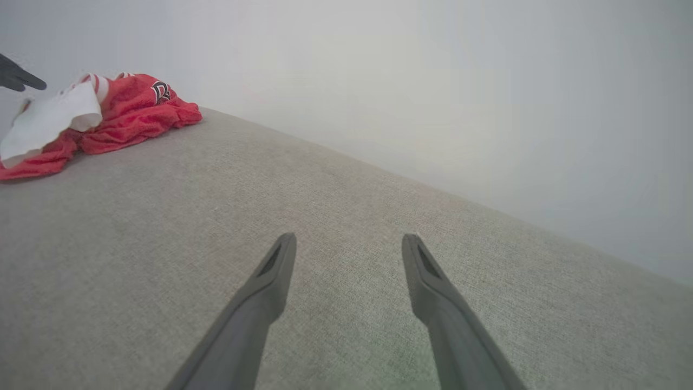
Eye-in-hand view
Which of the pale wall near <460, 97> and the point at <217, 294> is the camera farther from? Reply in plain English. In terms of distance to the camera, between the pale wall near <460, 97> and the point at <217, 294> the larger belongs to the pale wall near <460, 97>.
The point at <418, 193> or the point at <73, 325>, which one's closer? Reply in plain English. In the comparison between the point at <73, 325> and the point at <418, 193>, the closer to the camera is the point at <73, 325>.
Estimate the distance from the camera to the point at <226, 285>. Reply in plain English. The range from the camera to the point at <226, 285> is 6.7 inches.
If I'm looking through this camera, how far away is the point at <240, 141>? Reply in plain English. The depth of the point at <240, 141> is 13.6 inches.
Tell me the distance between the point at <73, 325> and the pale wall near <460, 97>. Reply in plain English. Taking depth into account, the point at <73, 325> and the pale wall near <460, 97> are 17.3 inches apart.
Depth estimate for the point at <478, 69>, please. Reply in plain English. The camera's distance to the point at <478, 69> comes out to 13.4 inches.
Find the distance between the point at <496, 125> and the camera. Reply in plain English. The z-distance from the camera to the point at <496, 125> is 14.2 inches.
